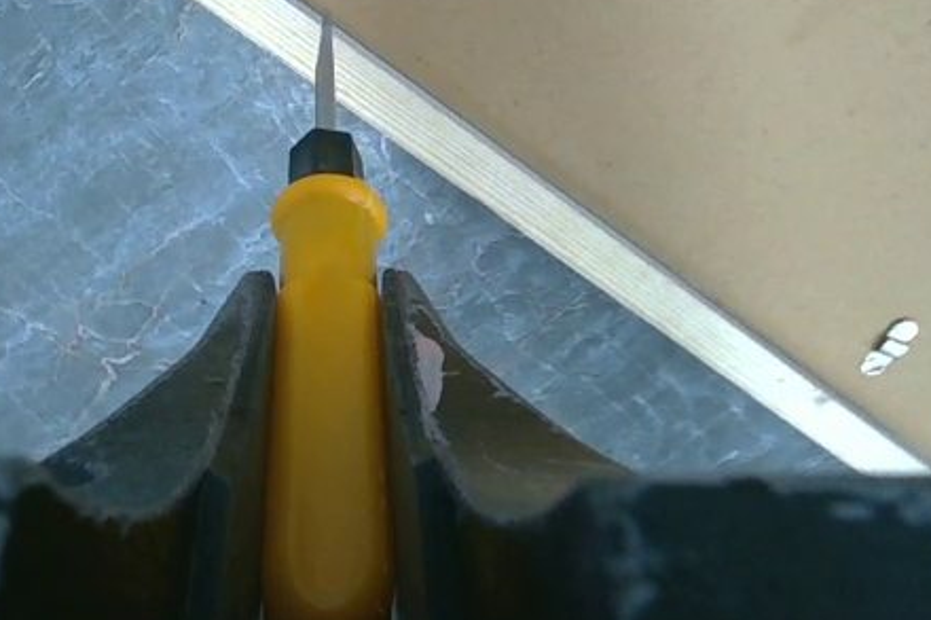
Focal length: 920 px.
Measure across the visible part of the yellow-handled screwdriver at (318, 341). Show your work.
True size ≈ 1.3 cm
Opposite edges: (276, 341), (377, 341)
Size in pixels = 377 − 276 = 101 px
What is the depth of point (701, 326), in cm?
29.1
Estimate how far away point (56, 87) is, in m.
0.281
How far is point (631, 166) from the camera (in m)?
0.278
